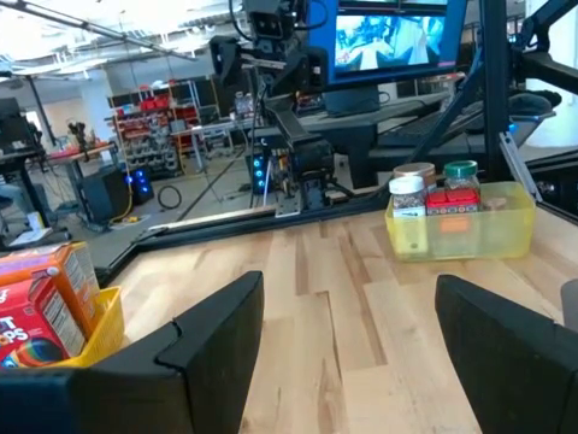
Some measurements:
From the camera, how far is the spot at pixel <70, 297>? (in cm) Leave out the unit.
38.4
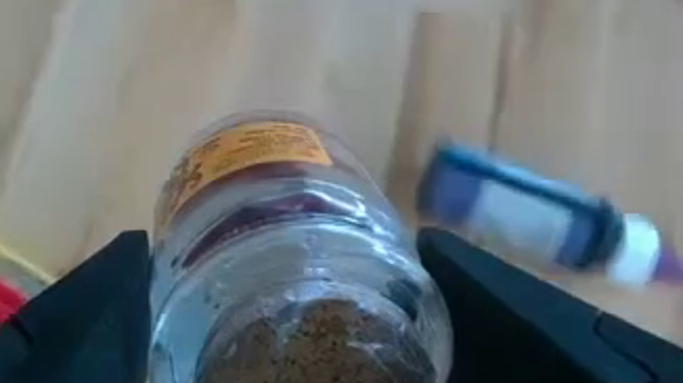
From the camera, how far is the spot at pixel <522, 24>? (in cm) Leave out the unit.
35.2
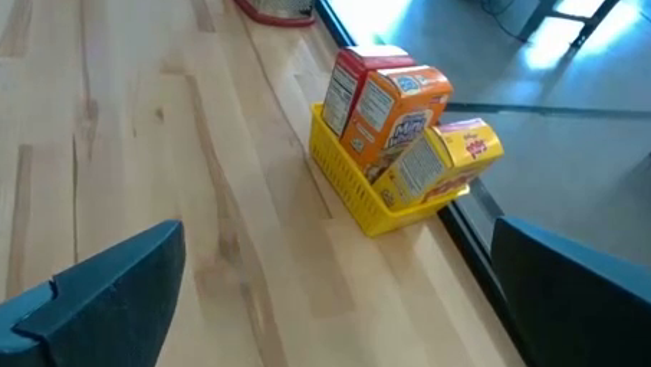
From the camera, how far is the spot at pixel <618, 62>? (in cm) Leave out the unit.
341.5
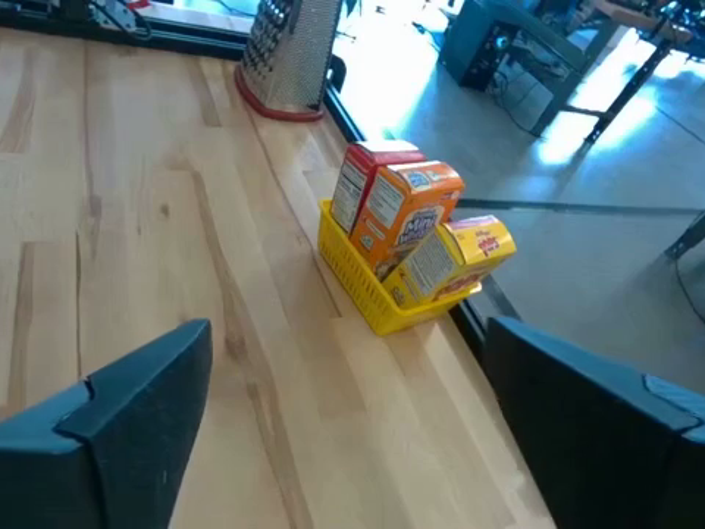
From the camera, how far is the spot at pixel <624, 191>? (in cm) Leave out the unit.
309.0
